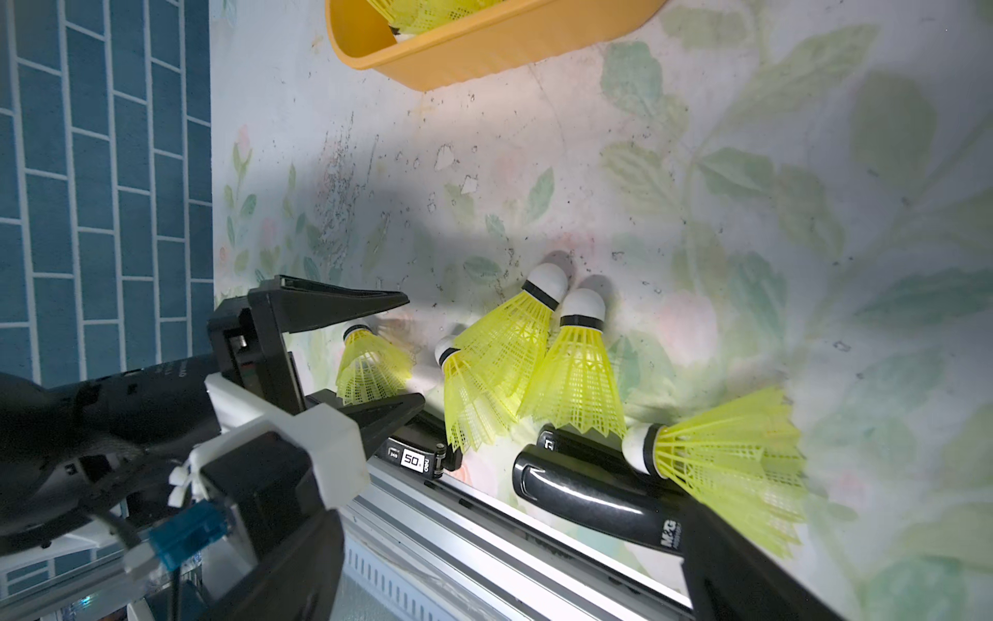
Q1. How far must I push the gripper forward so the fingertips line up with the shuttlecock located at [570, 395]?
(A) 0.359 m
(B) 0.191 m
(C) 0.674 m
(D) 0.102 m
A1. (D) 0.102 m

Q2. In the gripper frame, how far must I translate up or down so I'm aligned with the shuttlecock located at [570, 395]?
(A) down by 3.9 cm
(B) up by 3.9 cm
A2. (A) down by 3.9 cm

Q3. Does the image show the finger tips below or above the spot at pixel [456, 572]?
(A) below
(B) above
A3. (B) above

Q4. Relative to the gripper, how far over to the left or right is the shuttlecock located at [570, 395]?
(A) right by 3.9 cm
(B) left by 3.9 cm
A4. (A) right by 3.9 cm

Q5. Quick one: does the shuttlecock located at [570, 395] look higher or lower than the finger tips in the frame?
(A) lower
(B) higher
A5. (B) higher

